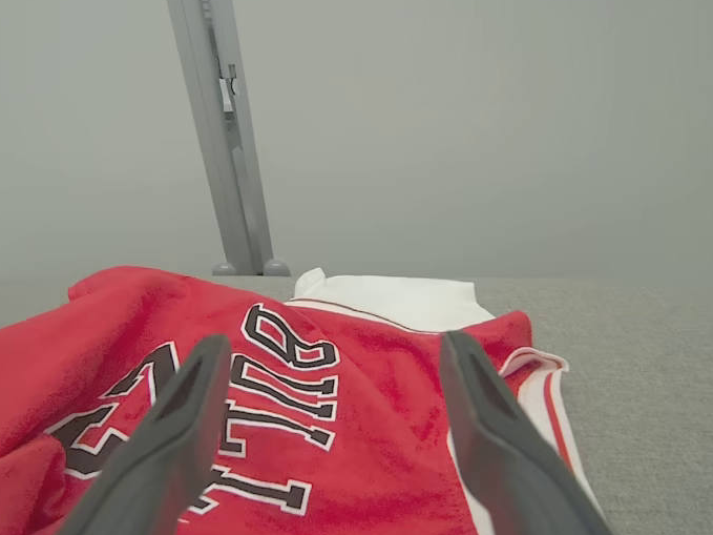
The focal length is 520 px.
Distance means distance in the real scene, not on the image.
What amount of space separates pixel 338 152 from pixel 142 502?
2.002ft

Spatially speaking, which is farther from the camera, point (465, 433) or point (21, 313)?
point (21, 313)

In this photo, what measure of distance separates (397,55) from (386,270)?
0.881 ft

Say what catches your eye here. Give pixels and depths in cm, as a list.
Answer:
- lettering [276,408]: 23.1 cm

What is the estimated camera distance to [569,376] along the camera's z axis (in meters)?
0.286

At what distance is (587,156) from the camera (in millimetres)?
601

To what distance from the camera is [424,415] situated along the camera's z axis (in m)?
0.239

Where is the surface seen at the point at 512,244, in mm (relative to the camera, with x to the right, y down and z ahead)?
(194, -28, 665)

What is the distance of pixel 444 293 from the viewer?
349 mm

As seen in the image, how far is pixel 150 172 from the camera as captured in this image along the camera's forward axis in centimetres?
68.8

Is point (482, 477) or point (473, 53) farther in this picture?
point (473, 53)

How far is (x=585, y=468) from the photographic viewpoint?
8.91 inches

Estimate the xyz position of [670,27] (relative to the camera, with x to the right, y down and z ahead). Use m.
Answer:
(0.306, -0.234, 0.532)

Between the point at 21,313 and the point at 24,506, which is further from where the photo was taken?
the point at 21,313

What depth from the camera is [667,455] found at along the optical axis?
0.232 m

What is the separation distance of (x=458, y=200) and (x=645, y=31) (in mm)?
249

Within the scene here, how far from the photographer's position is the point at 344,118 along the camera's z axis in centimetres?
62.8

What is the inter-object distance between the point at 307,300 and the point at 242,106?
1.294 ft
